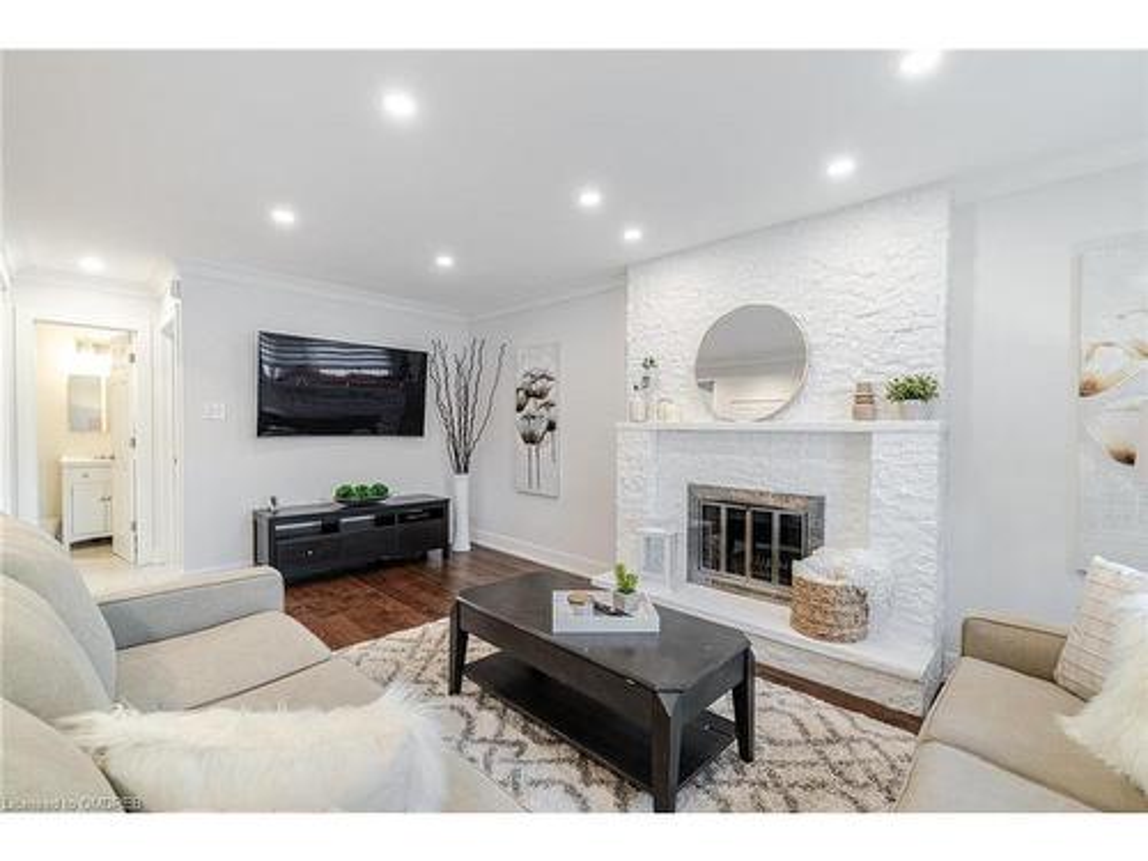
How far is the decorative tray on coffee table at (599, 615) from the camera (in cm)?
193.1
